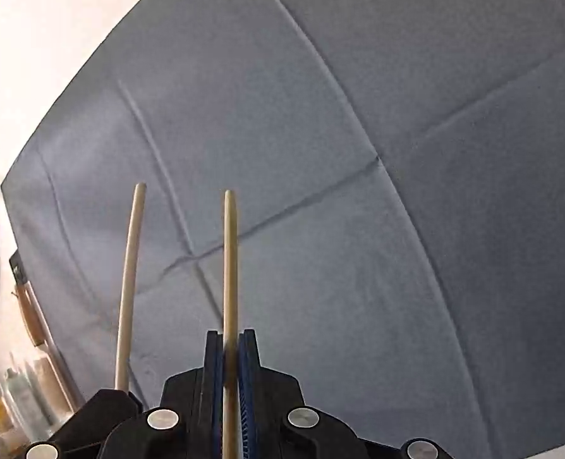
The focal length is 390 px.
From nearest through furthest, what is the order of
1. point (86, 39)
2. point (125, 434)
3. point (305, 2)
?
point (125, 434)
point (305, 2)
point (86, 39)

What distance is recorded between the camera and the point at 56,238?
50.4 centimetres

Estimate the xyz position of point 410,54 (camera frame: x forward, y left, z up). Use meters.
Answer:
(0.272, -0.104, 0.135)

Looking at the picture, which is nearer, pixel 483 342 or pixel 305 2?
pixel 483 342

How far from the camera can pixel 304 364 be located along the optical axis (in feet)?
1.140

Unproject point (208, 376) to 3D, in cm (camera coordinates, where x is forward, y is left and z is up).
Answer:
(9.3, 1.8, -3.7)

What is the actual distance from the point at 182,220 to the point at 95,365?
29.8 centimetres

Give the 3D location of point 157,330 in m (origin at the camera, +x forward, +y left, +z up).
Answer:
(0.428, 0.144, -0.119)

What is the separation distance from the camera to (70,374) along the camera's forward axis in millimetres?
549

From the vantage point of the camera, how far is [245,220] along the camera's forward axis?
35.5 cm

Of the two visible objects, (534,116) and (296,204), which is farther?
(296,204)

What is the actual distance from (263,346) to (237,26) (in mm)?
306

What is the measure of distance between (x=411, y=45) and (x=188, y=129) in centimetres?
22.6

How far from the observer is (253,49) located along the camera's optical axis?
32.9 cm

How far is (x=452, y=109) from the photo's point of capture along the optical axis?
0.265 meters

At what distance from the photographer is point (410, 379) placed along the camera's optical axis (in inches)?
11.98

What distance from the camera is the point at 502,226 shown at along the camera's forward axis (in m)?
0.259

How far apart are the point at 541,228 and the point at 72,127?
0.532 m

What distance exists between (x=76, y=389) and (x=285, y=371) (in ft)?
1.361

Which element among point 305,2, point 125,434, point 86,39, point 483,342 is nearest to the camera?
point 125,434

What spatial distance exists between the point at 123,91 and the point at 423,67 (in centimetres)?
32.4

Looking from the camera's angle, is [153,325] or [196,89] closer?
[196,89]

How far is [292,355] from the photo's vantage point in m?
0.352
